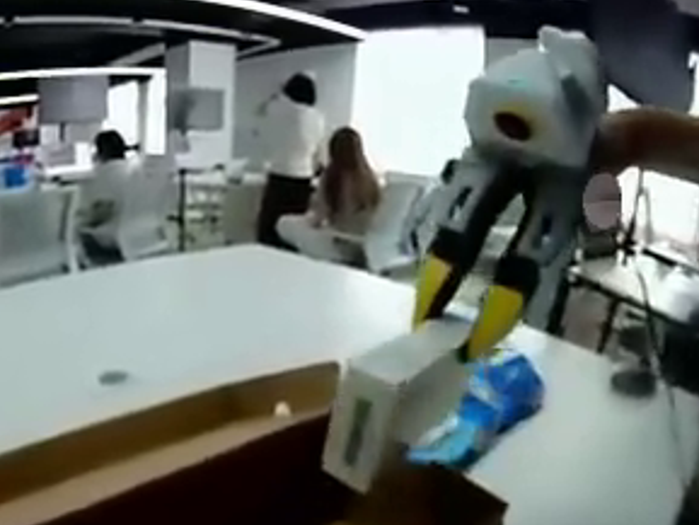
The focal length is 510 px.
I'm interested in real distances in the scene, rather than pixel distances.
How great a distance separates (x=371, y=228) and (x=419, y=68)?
3.06 m

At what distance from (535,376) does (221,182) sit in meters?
3.50

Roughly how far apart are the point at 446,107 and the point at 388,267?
109.13 inches

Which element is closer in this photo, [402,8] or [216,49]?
[402,8]

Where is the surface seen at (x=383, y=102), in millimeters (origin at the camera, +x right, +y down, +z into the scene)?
(398, -1753, 5387)

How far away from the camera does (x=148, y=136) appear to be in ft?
20.86

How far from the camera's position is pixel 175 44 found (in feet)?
18.45

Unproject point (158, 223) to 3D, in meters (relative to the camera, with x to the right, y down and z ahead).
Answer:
(-1.110, -0.265, 2.891)

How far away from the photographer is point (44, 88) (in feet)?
8.82

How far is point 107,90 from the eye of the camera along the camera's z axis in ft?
10.55

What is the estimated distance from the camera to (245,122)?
21.411ft

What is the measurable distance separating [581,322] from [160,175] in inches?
95.47

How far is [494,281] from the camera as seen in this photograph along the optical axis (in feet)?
0.95

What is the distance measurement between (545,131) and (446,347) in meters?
0.13

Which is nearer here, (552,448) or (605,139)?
(605,139)

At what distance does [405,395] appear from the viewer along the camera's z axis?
224 mm

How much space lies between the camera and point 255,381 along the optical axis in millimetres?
465

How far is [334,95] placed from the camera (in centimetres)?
570.5

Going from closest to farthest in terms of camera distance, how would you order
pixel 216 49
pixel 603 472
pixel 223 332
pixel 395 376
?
pixel 395 376 → pixel 603 472 → pixel 223 332 → pixel 216 49

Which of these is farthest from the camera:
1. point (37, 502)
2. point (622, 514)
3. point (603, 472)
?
point (603, 472)

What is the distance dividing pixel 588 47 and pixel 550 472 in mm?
406

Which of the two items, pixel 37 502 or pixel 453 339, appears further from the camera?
pixel 37 502

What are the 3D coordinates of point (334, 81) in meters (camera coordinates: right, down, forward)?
(-0.108, -2.128, 5.698)
